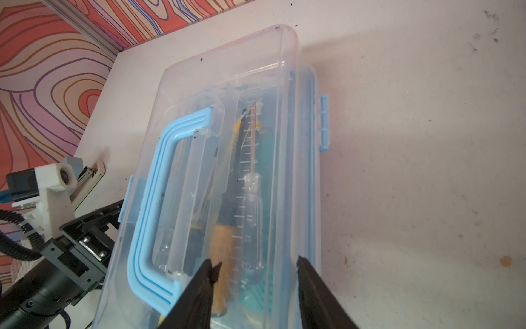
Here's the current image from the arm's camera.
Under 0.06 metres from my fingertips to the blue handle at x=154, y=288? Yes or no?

No.

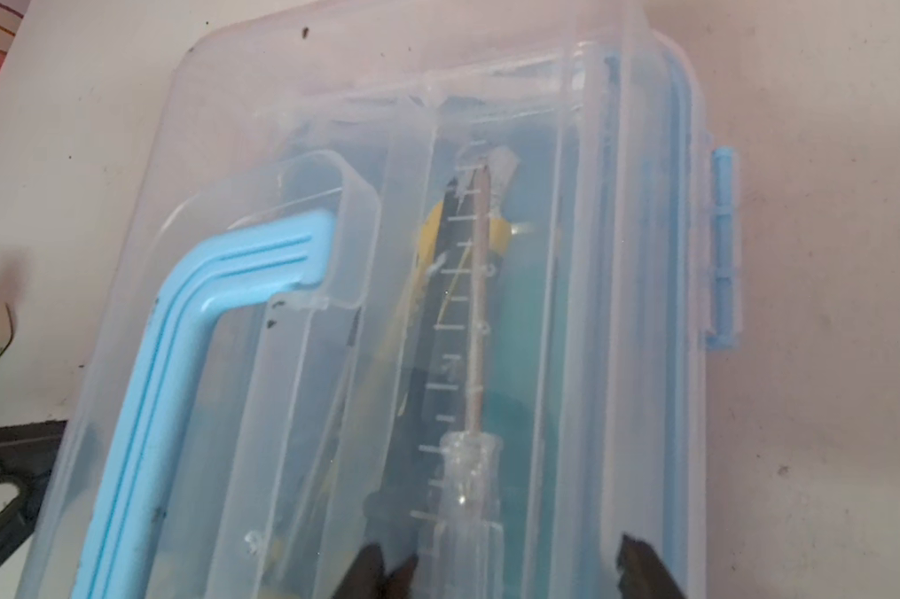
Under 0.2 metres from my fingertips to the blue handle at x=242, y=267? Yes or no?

Yes.

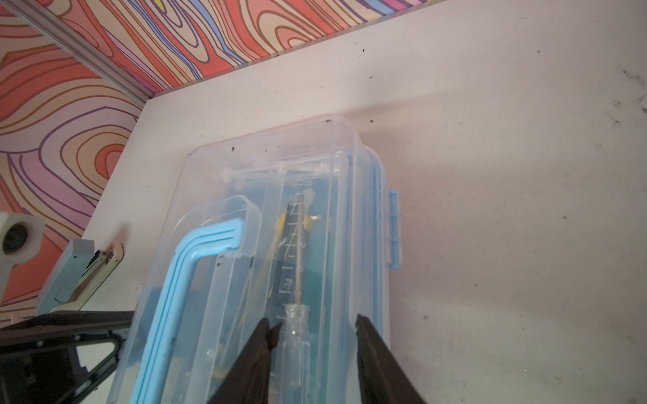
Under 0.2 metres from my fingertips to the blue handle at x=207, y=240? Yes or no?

Yes.

